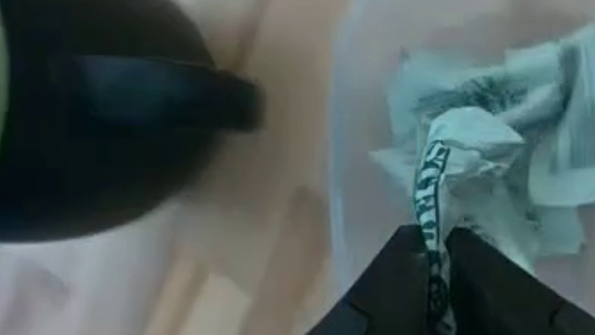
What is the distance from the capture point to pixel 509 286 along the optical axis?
0.250 feet

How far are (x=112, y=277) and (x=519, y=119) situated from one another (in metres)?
0.202

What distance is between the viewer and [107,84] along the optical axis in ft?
0.533

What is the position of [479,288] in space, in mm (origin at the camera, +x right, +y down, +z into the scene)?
(25, 17, 77)

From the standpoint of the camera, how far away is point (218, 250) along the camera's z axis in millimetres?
257

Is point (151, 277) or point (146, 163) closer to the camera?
point (146, 163)

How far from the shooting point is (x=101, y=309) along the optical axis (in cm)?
28.8

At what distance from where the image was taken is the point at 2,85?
0.510 ft

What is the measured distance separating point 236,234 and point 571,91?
14.8 cm

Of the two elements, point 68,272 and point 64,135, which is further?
point 68,272

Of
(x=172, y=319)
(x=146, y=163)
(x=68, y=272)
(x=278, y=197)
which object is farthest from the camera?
(x=68, y=272)

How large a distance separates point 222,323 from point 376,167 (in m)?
0.099

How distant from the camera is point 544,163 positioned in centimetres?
17.4

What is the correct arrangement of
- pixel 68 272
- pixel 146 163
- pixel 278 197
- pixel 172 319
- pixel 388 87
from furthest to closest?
pixel 68 272, pixel 172 319, pixel 278 197, pixel 388 87, pixel 146 163

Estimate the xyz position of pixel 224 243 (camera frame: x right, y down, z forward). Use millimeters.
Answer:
(-30, 33, 255)

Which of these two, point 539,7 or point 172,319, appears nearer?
point 539,7

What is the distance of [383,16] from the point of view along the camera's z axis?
0.217 metres

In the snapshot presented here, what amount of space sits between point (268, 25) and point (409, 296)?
0.183 meters

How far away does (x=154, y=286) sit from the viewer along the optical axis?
273 millimetres

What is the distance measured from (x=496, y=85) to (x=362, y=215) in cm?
7.5

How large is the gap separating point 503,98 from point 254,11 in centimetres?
11.4

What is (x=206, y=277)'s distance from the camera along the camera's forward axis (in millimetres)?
260

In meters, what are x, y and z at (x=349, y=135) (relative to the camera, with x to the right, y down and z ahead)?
(0.021, -0.013, 0.225)
